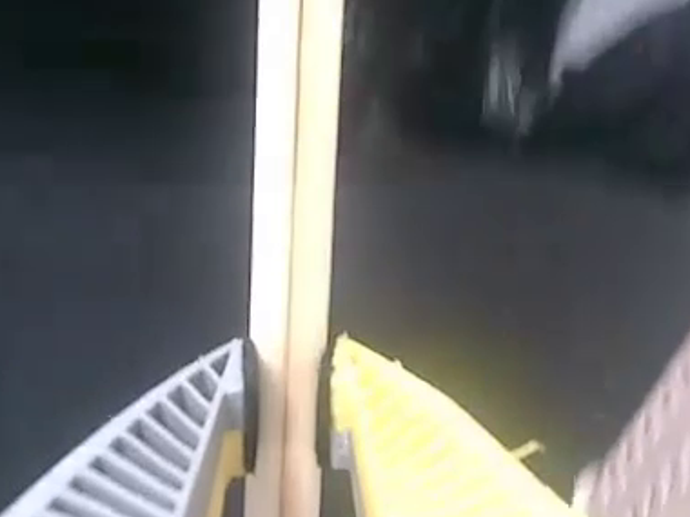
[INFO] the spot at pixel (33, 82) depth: 475mm
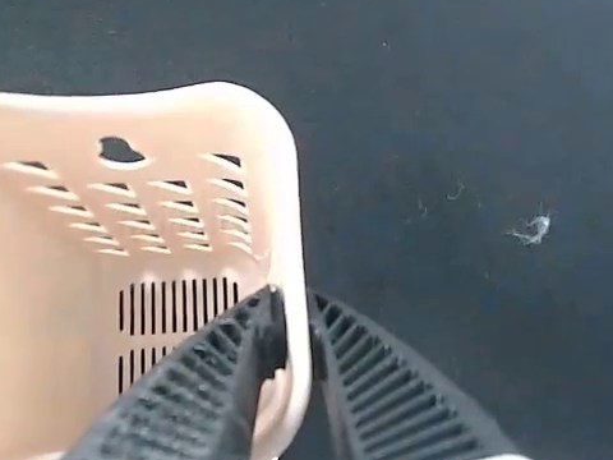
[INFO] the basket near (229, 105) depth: 139mm
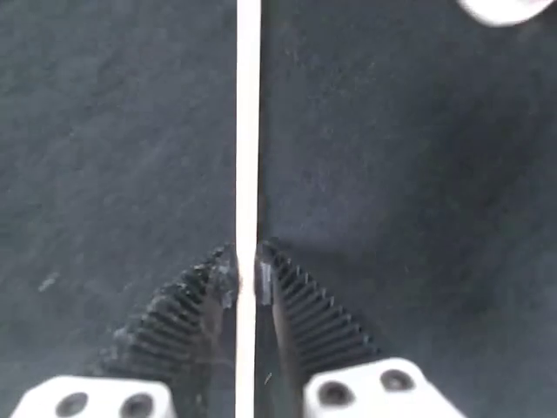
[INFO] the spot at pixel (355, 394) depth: 73mm
